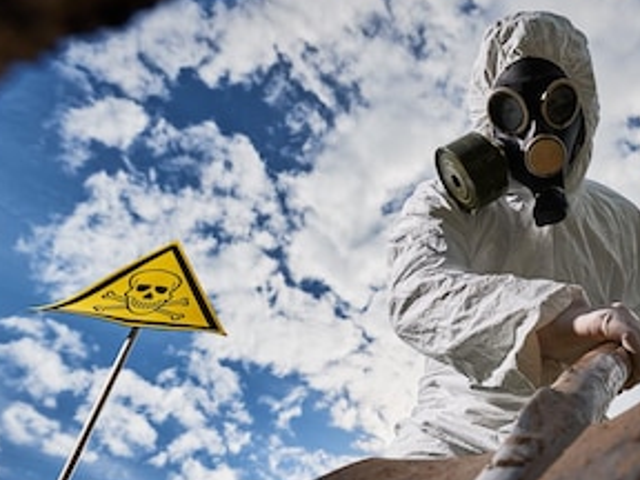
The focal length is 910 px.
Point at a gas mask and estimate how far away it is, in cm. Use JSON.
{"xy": [518, 141], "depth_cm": 122.5}
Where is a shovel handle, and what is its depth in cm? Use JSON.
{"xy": [545, 434], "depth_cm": 67.1}
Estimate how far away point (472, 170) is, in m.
1.095
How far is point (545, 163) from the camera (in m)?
1.181
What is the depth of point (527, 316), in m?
0.805
